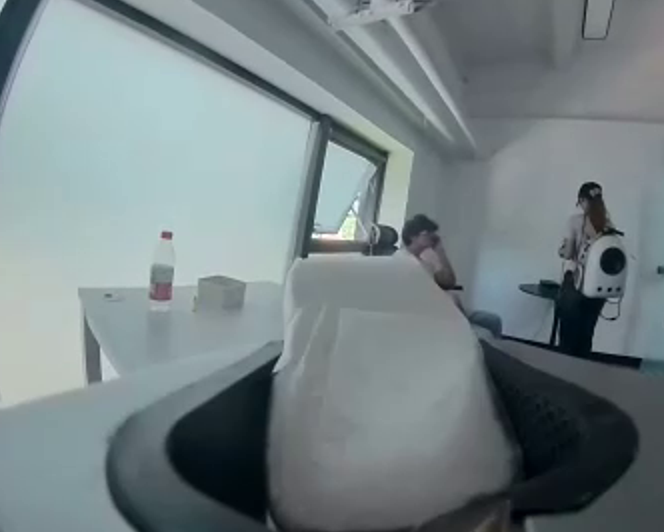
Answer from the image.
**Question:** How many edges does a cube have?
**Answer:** A cube has 12 edges.

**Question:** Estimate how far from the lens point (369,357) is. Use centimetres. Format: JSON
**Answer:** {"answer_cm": 10}

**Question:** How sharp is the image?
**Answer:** Rather soft and blurry

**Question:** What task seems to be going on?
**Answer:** Possibly handling a white bag or cloth

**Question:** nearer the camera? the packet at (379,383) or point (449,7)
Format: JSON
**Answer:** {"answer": "packet at (379,383)"}

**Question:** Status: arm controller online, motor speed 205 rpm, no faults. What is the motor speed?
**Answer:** 205 rpm

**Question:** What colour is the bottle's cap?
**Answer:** Red

